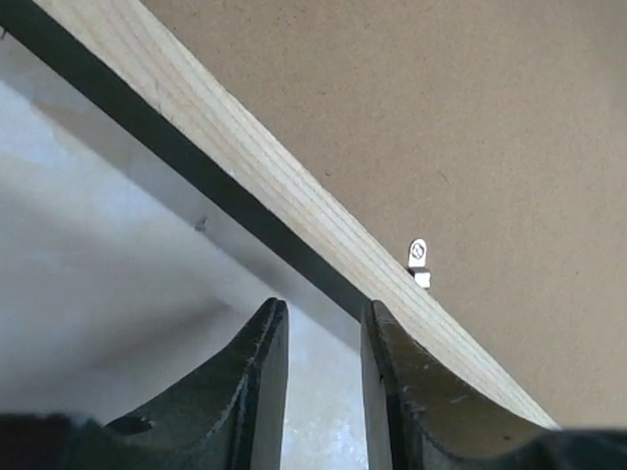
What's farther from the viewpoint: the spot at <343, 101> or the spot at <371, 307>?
The spot at <343, 101>.

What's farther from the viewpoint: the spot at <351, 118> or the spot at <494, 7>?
The spot at <494, 7>.

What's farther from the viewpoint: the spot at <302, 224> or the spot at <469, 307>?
The spot at <469, 307>.

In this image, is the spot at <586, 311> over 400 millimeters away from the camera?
No.

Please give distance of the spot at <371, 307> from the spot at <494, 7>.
126 millimeters.

